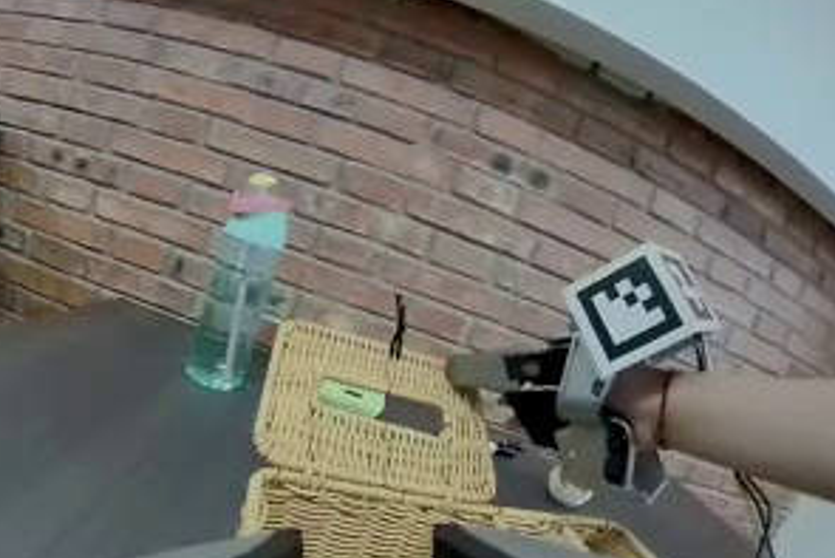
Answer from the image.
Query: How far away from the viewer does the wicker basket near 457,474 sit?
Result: roughly 0.303 m
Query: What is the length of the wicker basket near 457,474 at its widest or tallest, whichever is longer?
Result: roughly 0.178 m
